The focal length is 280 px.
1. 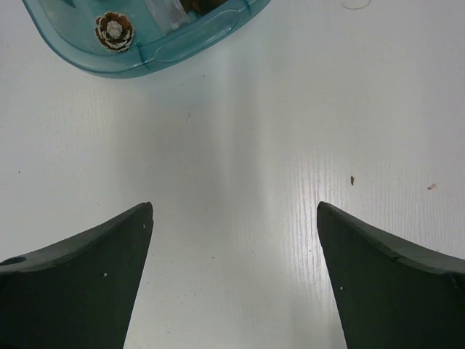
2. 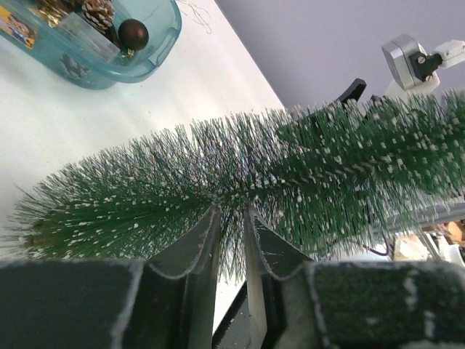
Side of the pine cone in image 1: left.
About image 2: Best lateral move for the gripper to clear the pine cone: right.
